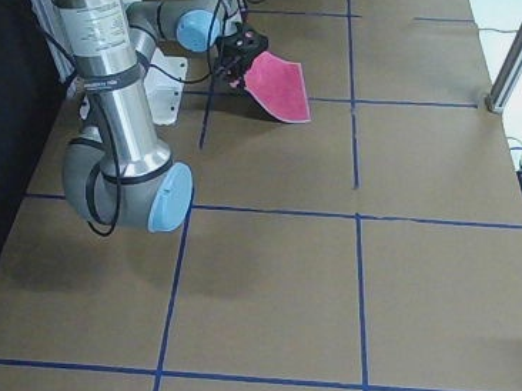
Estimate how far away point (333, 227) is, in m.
1.214
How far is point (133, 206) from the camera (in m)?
0.852
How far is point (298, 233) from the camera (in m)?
1.204
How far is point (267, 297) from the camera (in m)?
1.115
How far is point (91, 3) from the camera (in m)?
0.670
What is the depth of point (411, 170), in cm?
132.0
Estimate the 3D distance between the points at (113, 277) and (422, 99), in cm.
95.9
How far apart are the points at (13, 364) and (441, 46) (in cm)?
144.5
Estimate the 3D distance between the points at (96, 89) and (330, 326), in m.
0.641
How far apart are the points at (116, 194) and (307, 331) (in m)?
0.474
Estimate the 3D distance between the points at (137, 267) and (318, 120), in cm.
62.6
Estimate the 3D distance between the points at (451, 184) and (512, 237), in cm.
19.0
